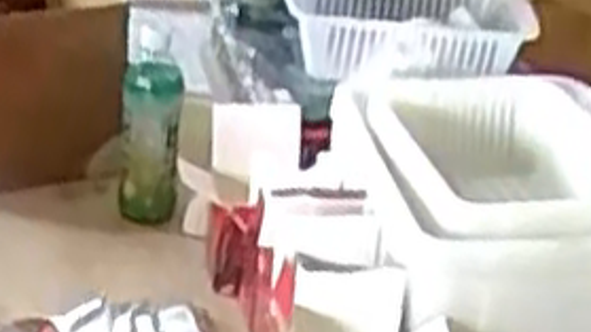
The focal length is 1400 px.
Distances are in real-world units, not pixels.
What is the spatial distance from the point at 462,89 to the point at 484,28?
0.114 meters

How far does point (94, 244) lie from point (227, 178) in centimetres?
19.7

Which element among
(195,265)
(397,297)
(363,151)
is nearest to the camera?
(397,297)

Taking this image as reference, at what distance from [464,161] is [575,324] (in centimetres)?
20.5

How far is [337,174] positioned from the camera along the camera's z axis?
1.388m

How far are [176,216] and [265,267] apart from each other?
0.704 ft

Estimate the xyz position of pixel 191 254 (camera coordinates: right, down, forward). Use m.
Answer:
(-0.110, 0.094, 1.478)

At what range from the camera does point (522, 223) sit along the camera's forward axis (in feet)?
3.948

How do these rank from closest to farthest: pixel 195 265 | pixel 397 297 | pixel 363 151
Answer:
pixel 397 297
pixel 363 151
pixel 195 265

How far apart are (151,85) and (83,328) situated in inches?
11.31

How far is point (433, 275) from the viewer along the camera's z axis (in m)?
1.183

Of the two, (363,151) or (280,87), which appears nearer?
(363,151)

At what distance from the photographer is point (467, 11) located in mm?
1548

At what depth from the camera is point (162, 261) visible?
1.469 meters

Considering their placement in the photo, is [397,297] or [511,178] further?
[511,178]

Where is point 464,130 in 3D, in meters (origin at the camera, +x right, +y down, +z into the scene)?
(0.169, -0.036, 1.428)

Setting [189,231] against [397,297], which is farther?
[189,231]

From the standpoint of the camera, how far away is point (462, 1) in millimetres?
1566

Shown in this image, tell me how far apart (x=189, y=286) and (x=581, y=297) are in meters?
0.392

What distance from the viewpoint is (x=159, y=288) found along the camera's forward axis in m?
1.398

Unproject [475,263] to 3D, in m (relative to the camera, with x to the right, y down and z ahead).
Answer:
(0.148, 0.080, 1.177)

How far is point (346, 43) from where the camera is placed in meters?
1.476

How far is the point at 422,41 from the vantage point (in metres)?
1.521
